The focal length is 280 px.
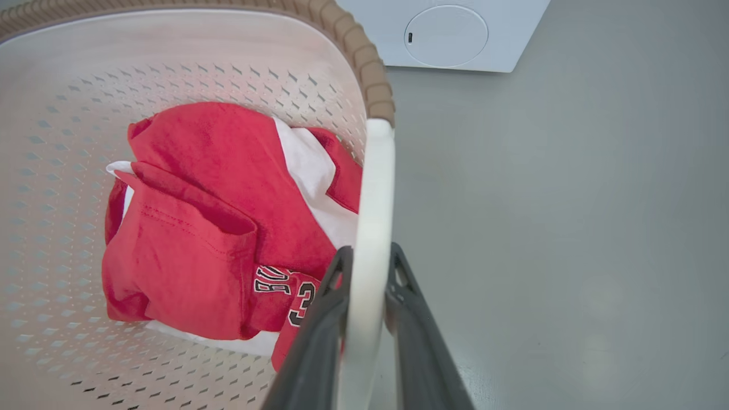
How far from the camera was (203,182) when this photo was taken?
0.571ft

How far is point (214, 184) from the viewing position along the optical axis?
17.4 centimetres
